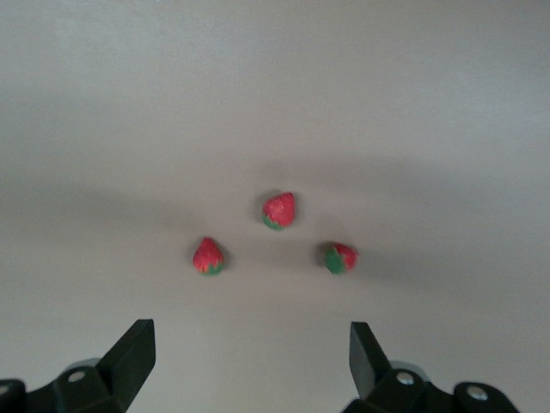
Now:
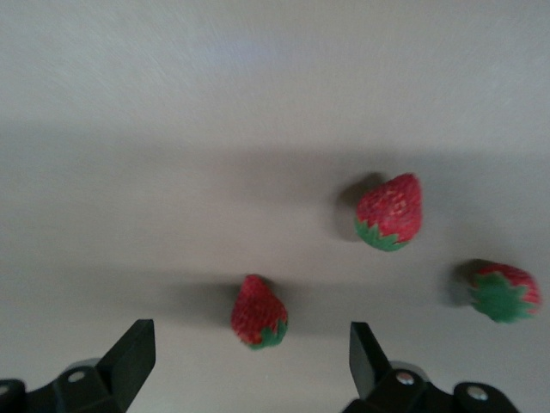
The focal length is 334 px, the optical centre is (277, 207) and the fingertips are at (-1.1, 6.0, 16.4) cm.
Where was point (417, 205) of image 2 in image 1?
[292, 209]
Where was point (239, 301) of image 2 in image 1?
[198, 250]
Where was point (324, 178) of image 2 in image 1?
[249, 189]
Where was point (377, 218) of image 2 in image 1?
[272, 214]
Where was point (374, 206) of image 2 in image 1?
[270, 208]
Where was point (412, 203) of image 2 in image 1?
[289, 208]
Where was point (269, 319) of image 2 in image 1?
[212, 260]
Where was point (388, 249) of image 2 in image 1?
[278, 230]
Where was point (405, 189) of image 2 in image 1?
[285, 200]
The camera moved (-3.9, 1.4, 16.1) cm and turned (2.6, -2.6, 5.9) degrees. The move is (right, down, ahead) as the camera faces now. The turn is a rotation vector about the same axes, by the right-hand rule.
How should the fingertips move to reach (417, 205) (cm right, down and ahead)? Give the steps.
Match in image 1: (292, 209)
Lens distortion: small
With the camera's turn undone = (292, 209) rotated by (-2.6, 2.6, -5.9) degrees = (308, 222)
Disparity in x = 308 − 417 = -109 px
Pixels from centre = 308 − 277 = 31 px
Depth = (focal length × move right − pixels from centre × move ahead) ÷ disparity = (334 × (-3.9) − 31 × 16.1) ÷ (-109) = (-1302.6 − 499.1) ÷ (-109) = -1801.7 ÷ (-109) = 16.5 cm
Right of the camera = (x − centre x) × depth ÷ focal length = (417 − 277) × 16.5 ÷ 334 = 6.9 cm
Down from the camera = (y − centre y) × depth ÷ focal length = (205 − 207) × 16.5 ÷ 334 = -0.1 cm
Offset = (right, down, depth) − fingertips = (6.9, -0.1, 16.5) − (-1.1, 6.0, 16.4) = (8.0, -6.1, 0.1) cm
Between the fingers? no
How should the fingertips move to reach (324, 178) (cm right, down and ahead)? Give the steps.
Match in image 1: (249, 189)
Lens distortion: small
With the camera's turn undone = (249, 189) rotated by (-2.6, 2.6, -5.9) degrees = (263, 206)
Disparity in x = 263 − 324 = -61 px
Pixels from centre = 263 − 277 = -14 px
Depth = (focal length × move right − pixels from centre × move ahead) ÷ disparity = (334 × (-3.9) − (-14) × 16.1) ÷ (-61) = (-1302.6 − (-225.4)) ÷ (-61) = -1077.2 ÷ (-61) = 17.7 cm
Right of the camera = (x − centre x) × depth ÷ focal length = (324 − 277) × 17.7 ÷ 334 = 2.5 cm
Down from the camera = (y − centre y) × depth ÷ focal length = (178 − 207) × 17.7 ÷ 334 = -1.5 cm
Offset = (right, down, depth) − fingertips = (2.5, -1.5, 17.7) − (-1.1, 6.0, 16.4) = (3.6, -7.5, 1.3) cm
Between the fingers? no
